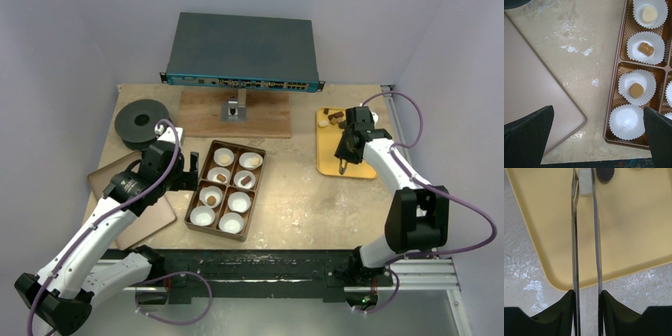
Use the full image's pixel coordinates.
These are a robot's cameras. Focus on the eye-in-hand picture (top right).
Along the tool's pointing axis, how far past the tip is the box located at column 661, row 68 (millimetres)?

133 mm or so.

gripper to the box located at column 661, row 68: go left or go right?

right

